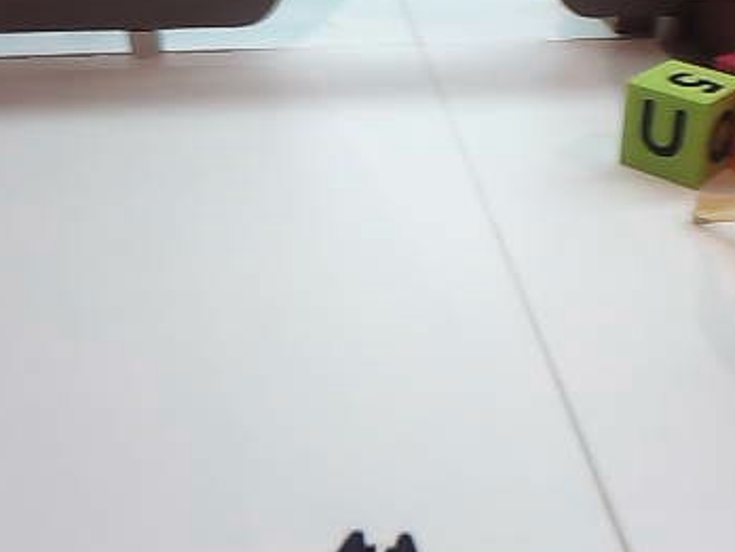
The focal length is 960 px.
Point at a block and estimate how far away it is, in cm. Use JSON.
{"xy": [681, 104], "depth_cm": 52.5}
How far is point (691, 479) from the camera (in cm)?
33.9
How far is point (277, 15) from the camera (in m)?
0.809
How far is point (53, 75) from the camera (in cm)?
66.8
